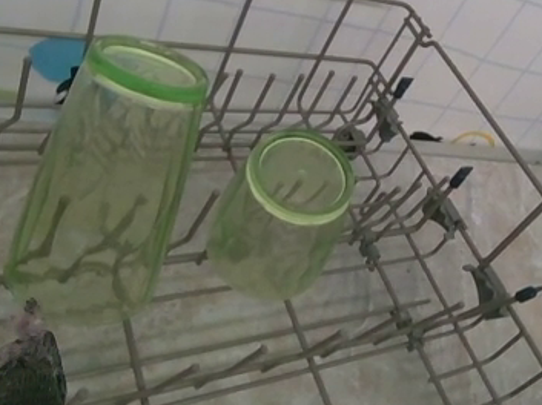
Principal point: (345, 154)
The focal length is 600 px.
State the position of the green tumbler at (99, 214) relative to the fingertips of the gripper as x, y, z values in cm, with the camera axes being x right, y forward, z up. (-12.6, 20.7, 0.3)
